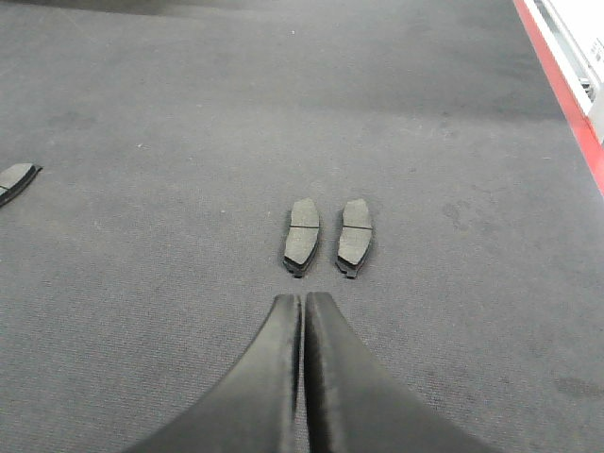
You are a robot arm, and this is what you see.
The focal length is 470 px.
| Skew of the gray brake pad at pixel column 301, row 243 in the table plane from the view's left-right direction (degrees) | 83 |
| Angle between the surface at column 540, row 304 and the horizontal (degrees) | 0 |
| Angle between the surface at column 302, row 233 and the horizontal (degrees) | 3 |
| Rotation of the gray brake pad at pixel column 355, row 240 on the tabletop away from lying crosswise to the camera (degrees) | 81 |
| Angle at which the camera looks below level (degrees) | 47 |
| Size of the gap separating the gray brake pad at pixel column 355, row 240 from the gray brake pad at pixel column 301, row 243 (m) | 0.023 |
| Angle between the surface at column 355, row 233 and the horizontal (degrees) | 1 |
